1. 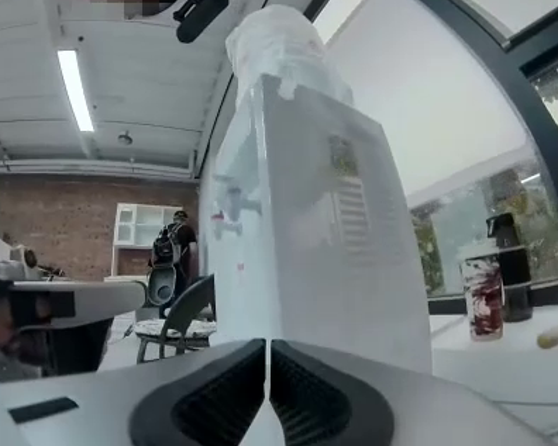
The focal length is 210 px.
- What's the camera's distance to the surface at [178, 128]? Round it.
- 9 feet
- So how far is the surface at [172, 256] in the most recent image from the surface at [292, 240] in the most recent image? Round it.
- 7 feet
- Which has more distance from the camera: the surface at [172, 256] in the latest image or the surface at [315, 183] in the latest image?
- the surface at [172, 256] in the latest image
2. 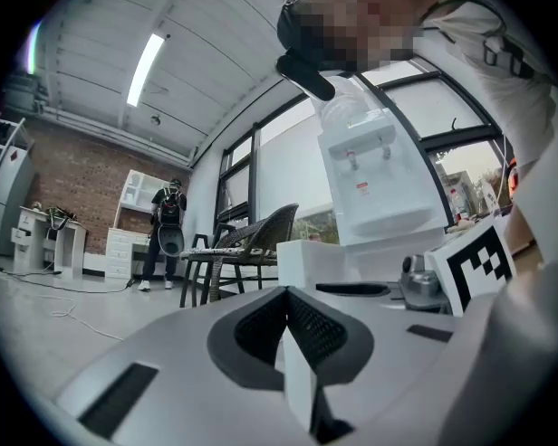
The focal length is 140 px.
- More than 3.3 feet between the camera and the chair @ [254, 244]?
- no
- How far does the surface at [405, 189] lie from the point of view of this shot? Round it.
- 1 foot
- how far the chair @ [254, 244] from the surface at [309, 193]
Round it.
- 3 feet
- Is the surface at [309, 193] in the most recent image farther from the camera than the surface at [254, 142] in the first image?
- yes
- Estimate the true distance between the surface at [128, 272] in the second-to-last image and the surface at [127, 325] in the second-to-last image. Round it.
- 3 feet
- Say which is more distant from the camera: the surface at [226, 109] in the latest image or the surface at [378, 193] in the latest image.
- the surface at [226, 109] in the latest image
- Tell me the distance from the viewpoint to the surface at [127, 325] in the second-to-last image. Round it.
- 7 feet
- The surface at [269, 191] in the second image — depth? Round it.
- 5 feet
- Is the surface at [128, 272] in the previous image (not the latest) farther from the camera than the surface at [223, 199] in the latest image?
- yes
